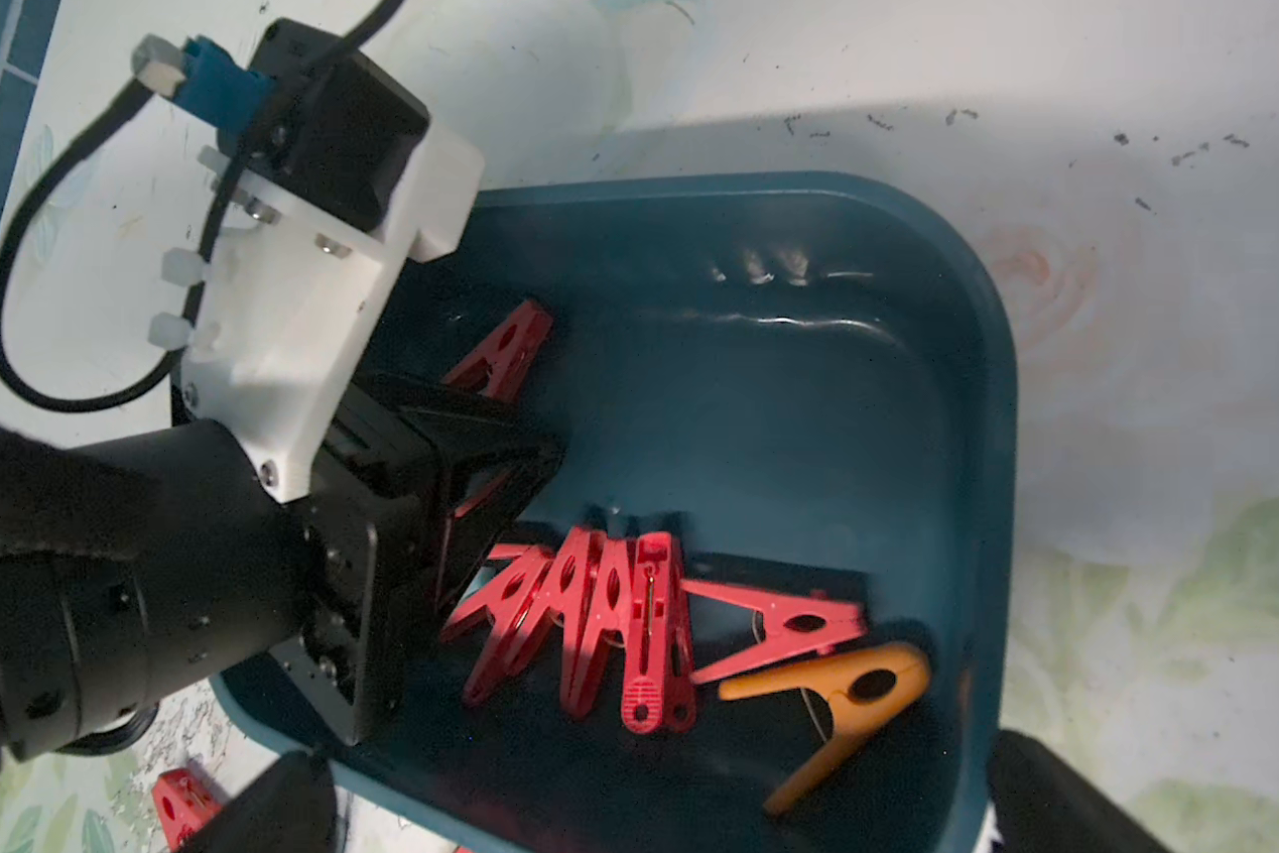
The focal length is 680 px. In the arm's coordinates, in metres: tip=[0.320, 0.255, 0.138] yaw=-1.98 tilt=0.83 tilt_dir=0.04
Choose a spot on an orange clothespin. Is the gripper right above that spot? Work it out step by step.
Orange clothespin: pixel (870, 683)
Spot straight below the gripper: (815, 680)
Gap right in the image ≈ 0.014 m
Gap up in the image ≈ 0.000 m
Image right, in the arm's axes = (cos(yaw), sin(yaw)) = (cos(-1.98), sin(-1.98)) = (-0.398, -0.917)
Image up, in the arm's axes = (-sin(yaw), cos(yaw)) = (0.917, -0.398)
Move = gap right * image right + gap up * image up = 0.014 * (-0.398, -0.917) + 0.000 * (0.917, -0.398) = (-0.006, -0.013) m
Target = tip + move = (0.320, 0.255) + (-0.006, -0.013) = (0.314, 0.242) m
Length of the move = sqrt((-0.006)^2 + (-0.013)^2) = 0.014 m
Lined up (within 0.02 m)? 0.014 < 0.02, so yes
